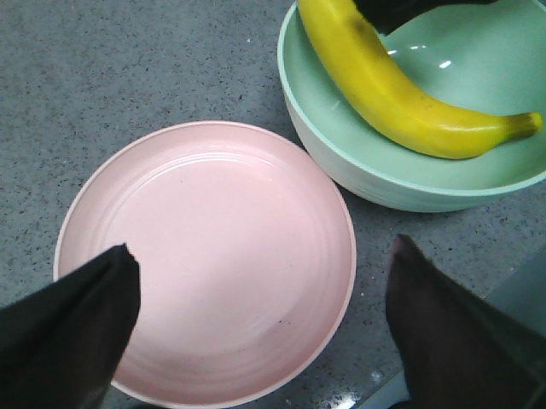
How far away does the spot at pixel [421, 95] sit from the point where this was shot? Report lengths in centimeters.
approximately 29.3 cm

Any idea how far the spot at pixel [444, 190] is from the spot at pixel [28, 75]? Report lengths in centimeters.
approximately 35.9 cm

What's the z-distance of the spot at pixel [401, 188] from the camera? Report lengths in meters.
approximately 0.223 m

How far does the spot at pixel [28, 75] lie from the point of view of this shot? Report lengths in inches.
approximately 14.8 in

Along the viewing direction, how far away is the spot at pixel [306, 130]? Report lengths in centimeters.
approximately 24.1 cm

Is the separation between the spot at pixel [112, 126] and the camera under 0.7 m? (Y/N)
Y

